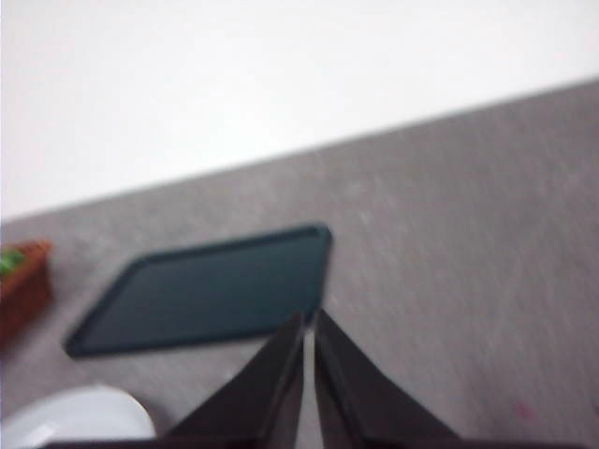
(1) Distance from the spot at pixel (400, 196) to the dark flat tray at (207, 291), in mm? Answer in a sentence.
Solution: In the real scene, the dark flat tray at (207, 291) and the spot at pixel (400, 196) are separated by 243 mm, point to point.
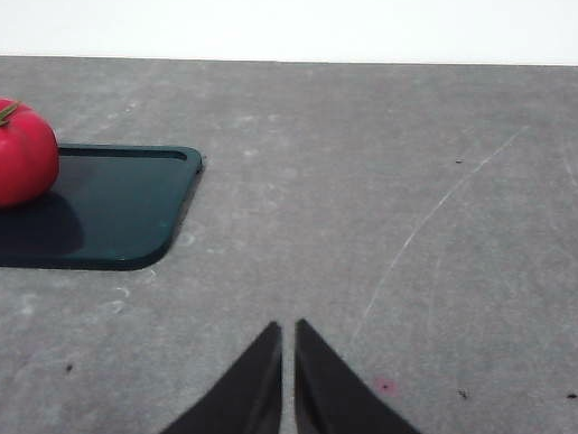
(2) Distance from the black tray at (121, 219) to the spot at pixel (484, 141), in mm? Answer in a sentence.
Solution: In the real scene, the spot at pixel (484, 141) and the black tray at (121, 219) are separated by 338 mm, point to point.
